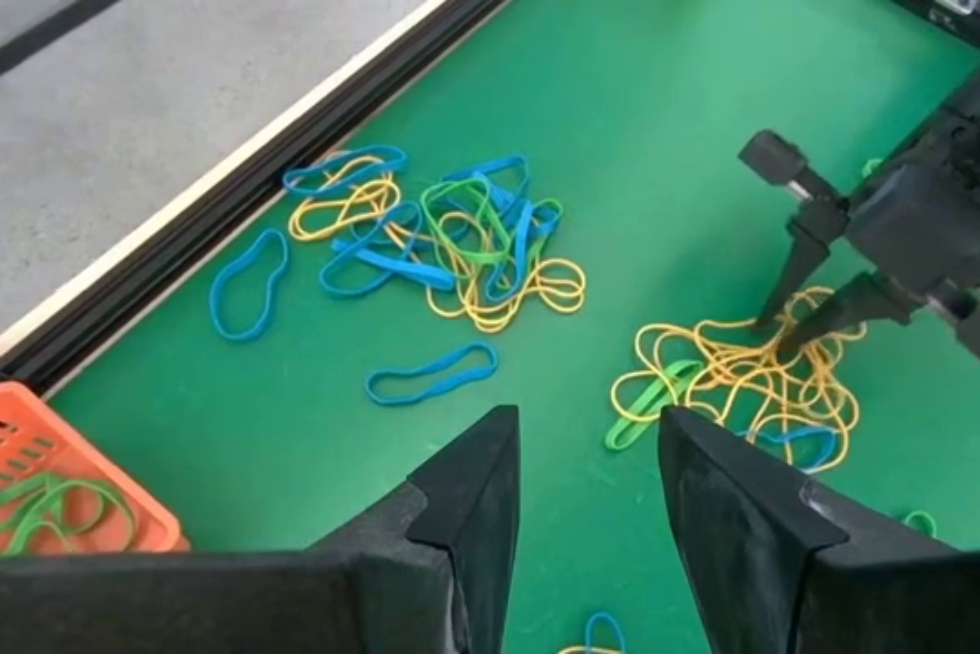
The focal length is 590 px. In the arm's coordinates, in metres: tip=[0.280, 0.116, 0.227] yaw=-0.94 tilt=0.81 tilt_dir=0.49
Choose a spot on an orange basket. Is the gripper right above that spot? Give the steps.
Orange basket: at (40, 509)
Going straight down, the gripper lands at: (494, 552)
Gap right in the image: about -0.225 m
Gap up in the image: about 0.014 m
Image right, in the arm's axes = (cos(yaw), sin(yaw)) = (cos(-0.94), sin(-0.94)) = (0.590, -0.808)
Image up, in the arm's axes = (-sin(yaw), cos(yaw)) = (0.808, 0.590)
Move = gap right * image right + gap up * image up = -0.225 * (0.590, -0.808) + 0.014 * (0.808, 0.590) = (-0.121, 0.190) m
New position = tip + move = (0.280, 0.116) + (-0.121, 0.190) = (0.159, 0.306) m
Length of the move = sqrt((-0.121)^2 + 0.190^2) = 0.225 m
Lined up (within 0.02 m)? 0.225 >= 0.02, so no
